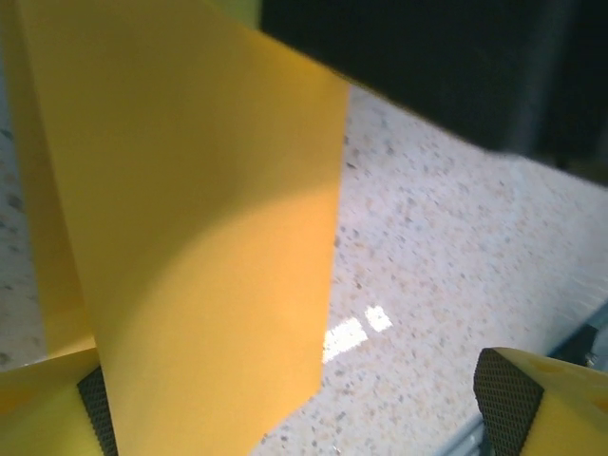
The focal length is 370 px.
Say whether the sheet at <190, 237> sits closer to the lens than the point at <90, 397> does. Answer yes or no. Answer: no
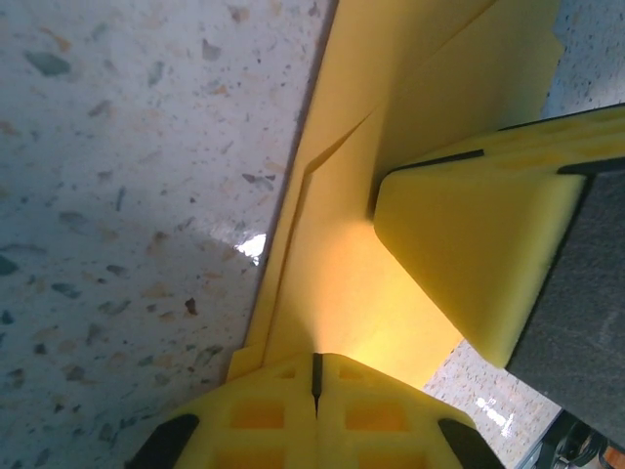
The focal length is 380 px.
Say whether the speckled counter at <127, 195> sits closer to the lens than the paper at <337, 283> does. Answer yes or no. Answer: yes
